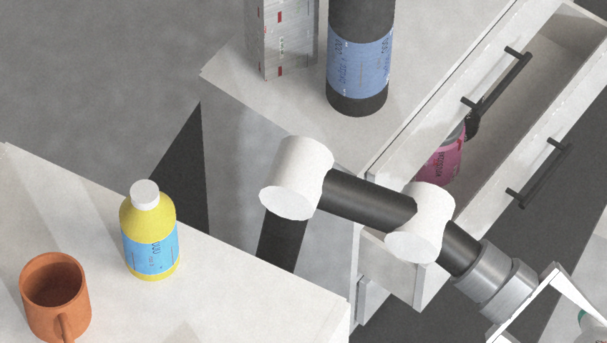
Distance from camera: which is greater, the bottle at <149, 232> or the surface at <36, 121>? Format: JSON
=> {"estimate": "surface at <36, 121>"}
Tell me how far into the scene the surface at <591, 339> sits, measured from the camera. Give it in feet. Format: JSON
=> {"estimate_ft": 6.8}
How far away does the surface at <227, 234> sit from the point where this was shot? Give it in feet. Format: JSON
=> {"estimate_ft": 8.2}
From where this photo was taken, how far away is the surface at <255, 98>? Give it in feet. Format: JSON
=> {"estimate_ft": 7.2}
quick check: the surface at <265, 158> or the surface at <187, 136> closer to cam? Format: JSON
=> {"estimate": "surface at <265, 158>"}
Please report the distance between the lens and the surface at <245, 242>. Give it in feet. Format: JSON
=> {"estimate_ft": 8.2}
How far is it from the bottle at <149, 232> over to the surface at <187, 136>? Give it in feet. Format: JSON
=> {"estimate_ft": 2.6}
